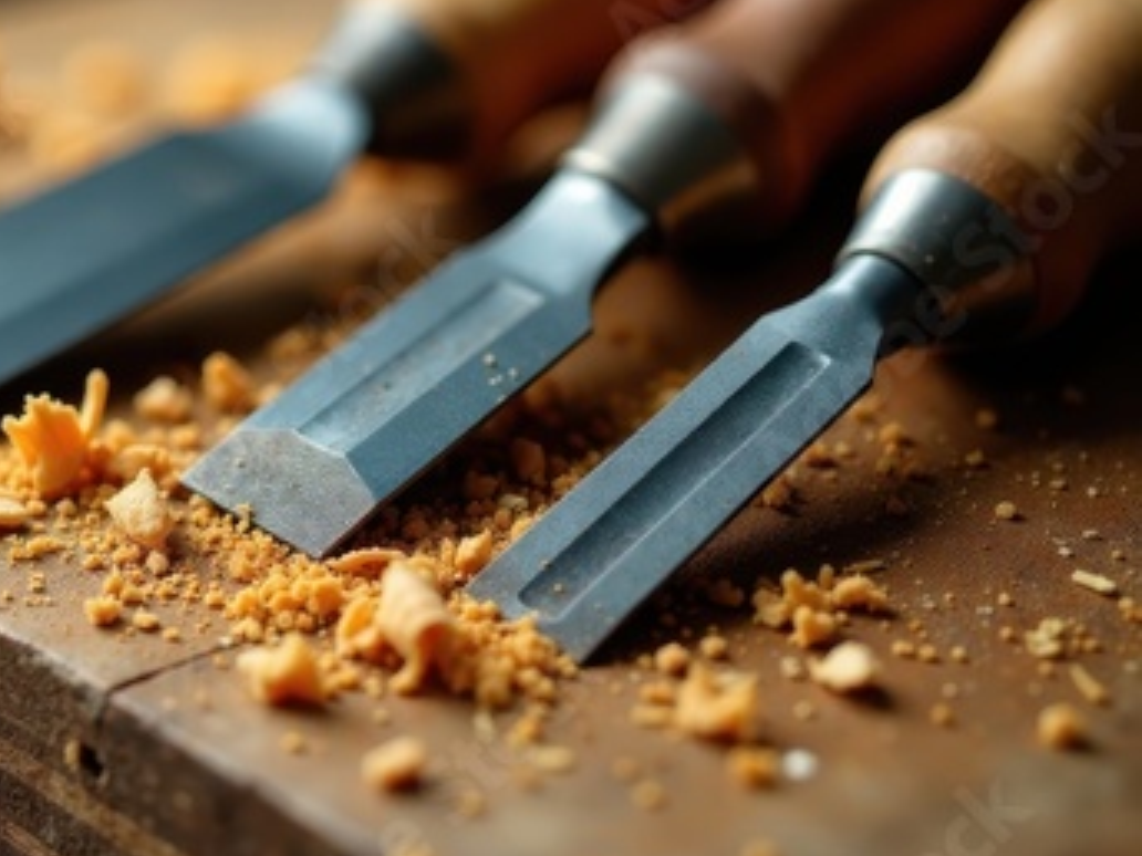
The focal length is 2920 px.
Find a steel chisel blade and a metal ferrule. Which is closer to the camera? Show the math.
Steel chisel blade: at (78, 257), depth ≈ 38.6 cm
Metal ferrule: at (954, 253), depth ≈ 35.0 cm
Compare the depths: 35.0 < 38.6
Closer to the camera: metal ferrule
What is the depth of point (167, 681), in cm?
31.2
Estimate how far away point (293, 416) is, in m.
0.35
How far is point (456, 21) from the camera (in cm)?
41.4
